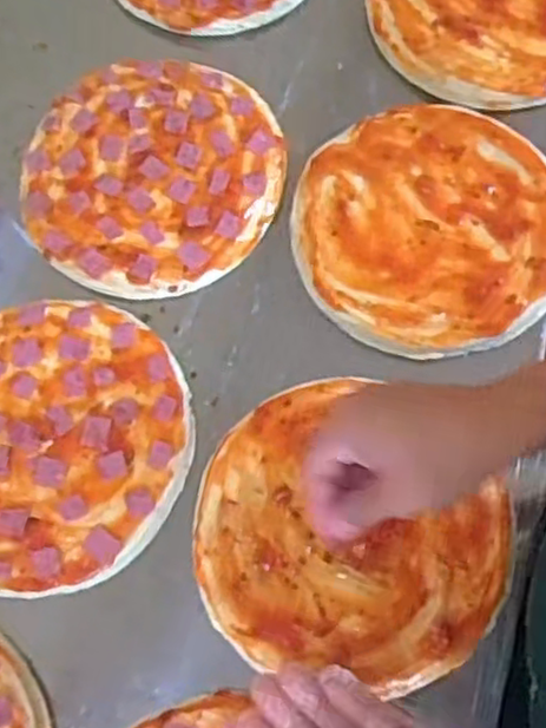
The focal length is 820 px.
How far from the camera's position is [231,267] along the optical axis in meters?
0.608

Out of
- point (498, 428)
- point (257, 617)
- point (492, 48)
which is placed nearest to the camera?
point (498, 428)

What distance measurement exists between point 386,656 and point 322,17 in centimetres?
49.6

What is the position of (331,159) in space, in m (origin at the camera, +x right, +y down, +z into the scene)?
(0.045, -0.155, 0.614)

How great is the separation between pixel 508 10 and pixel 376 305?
27.7 cm

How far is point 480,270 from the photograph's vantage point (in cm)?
57.9

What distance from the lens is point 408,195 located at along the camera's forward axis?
1.985 feet

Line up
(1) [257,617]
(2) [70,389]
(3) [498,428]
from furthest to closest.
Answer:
(2) [70,389]
(1) [257,617]
(3) [498,428]

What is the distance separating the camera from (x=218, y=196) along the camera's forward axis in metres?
0.610

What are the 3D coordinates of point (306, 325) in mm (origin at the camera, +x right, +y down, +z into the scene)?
(24, -29, 604)

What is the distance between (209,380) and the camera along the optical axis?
0.592m

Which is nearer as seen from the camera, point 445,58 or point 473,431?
point 473,431

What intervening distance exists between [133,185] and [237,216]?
0.085 metres

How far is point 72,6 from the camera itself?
0.698m

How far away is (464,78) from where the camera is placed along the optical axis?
63.0 cm

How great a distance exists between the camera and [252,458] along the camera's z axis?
1.794ft

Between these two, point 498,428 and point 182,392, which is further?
point 182,392

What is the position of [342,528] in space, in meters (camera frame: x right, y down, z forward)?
(0.041, 0.095, 0.481)

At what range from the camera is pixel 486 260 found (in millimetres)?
582

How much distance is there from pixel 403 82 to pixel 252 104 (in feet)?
0.416

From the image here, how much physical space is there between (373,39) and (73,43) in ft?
0.835

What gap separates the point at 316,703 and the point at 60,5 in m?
0.595

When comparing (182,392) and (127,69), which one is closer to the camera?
(182,392)
